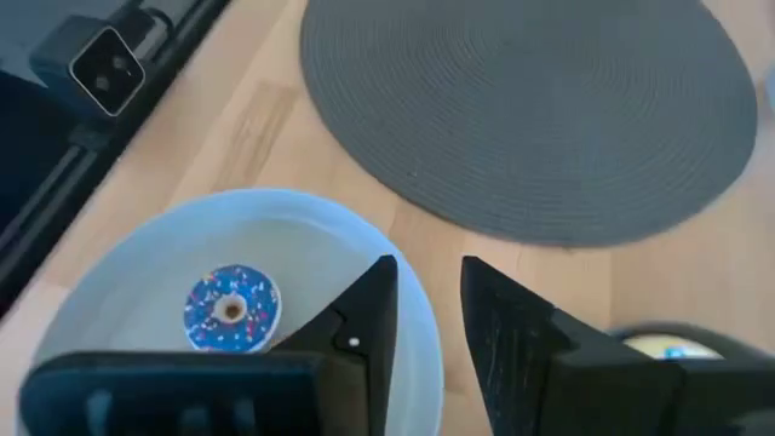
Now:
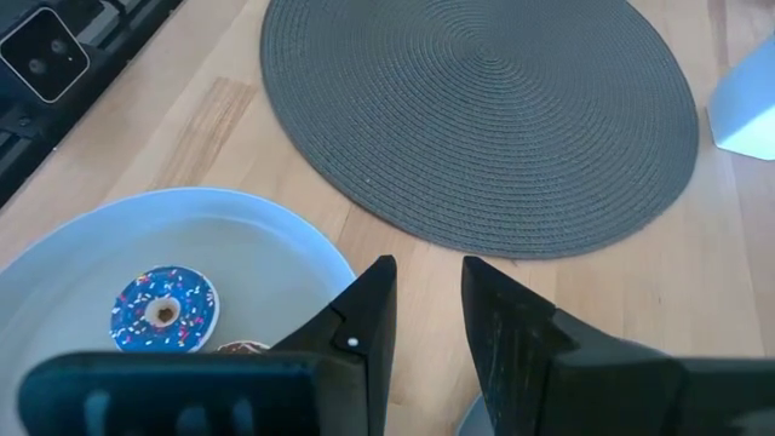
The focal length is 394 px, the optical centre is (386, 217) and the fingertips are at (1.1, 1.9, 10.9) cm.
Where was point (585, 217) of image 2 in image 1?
[639, 202]
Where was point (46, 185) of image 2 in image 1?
[114, 194]
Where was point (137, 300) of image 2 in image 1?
[206, 298]
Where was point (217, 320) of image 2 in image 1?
[280, 315]
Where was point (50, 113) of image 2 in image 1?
[113, 125]
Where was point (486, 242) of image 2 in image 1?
[537, 231]
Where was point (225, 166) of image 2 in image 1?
[277, 166]
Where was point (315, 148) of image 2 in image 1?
[360, 145]
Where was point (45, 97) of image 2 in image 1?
[109, 111]
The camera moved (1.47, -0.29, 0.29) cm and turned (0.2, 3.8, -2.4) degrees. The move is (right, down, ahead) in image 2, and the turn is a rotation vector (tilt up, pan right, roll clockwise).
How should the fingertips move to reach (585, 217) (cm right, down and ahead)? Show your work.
Match in image 1: (639, 202)
Lens distortion: small
Corrected for the turn = (639, 202) rotated by (-0.2, -3.8, 2.4) degrees = (604, 214)
Parallax in x = 604 - 585 = 19 px
Pixels from centre = 604 - 386 = 218 px
Depth = (focal length * move right - pixels from centre * move ahead) / parallax = (394 * 1.47 - 218 * 0.29) / 19 = (579.18 - 63.22) / 19 = 515.96 / 19 = 27.2 cm
Right of the camera ~ 13.9 cm
Down from the camera ~ 0.0 cm
From the fingertips = (right, down, depth) - fingertips = (13.9, 0.0, 27.2) - (1.1, 1.9, 10.9) = (12.8, -1.9, 16.3) cm
Between the fingers? no
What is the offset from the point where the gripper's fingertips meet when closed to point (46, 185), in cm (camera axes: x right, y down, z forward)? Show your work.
Match in image 1: (114, 194)
Lens distortion: small
Corrected for the turn = (114, 194) rotated by (-0.2, -3.8, 2.4) degrees = (75, 182)
Parallax in x = 75 - 46 = 29 px
Pixels from centre = 75 - 386 = -311 px
Depth = (focal length * move right - pixels from centre * move ahead) / parallax = (394 * 1.47 - (-311) * 0.29) / 29 = (579.18 - (-90.19)) / 29 = 669.37 / 29 = 23.1 cm
Right of the camera ~ -20.3 cm
Down from the camera ~ -1.9 cm
From the fingertips = (right, down, depth) - fingertips = (-20.3, -1.9, 23.1) - (1.1, 1.9, 10.9) = (-21.4, -3.8, 12.2) cm
Between the fingers? no
